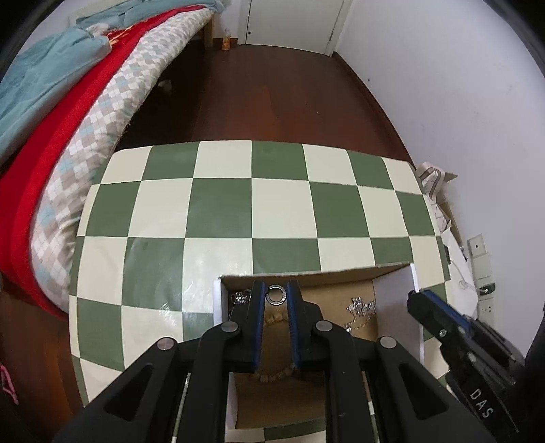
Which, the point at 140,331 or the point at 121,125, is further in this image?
the point at 121,125

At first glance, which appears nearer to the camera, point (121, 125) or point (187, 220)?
point (187, 220)

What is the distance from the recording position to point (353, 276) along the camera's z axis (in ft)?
0.60

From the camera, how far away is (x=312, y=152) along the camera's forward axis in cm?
28.5

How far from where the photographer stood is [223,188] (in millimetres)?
240

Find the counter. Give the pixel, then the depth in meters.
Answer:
[221, 204], 0.232 meters

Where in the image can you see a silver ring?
[276,294]

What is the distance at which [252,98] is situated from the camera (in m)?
0.96

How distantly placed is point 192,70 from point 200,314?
5.067ft

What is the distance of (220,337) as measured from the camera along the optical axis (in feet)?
0.24

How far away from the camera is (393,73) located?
0.84 metres

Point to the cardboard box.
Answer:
[306,272]

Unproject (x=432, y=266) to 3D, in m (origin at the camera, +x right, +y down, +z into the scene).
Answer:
(0.242, 0.055, 0.250)

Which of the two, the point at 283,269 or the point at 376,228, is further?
the point at 376,228

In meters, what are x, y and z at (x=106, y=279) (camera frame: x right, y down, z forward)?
(-0.189, 0.055, 0.175)

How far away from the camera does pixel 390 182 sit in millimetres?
293

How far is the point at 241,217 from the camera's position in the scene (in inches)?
9.05

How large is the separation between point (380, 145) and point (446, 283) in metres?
1.00

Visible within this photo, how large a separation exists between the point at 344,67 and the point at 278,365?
81.14 inches

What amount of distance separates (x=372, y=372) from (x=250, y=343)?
52 mm
